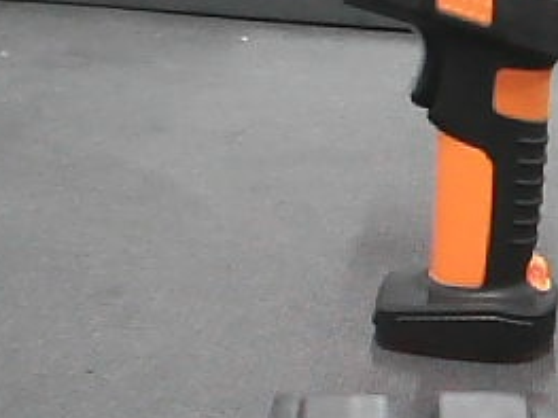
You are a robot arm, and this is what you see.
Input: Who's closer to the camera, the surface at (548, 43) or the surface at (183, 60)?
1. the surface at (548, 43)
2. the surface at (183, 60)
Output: 1
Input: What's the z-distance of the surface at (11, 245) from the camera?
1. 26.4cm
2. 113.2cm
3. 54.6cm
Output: 3
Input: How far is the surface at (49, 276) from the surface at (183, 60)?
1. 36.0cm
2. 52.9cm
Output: 1
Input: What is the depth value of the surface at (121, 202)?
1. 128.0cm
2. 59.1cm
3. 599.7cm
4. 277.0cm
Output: 2
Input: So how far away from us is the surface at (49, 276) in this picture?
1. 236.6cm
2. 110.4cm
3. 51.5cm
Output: 3
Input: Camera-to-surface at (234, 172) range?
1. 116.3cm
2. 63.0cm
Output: 2
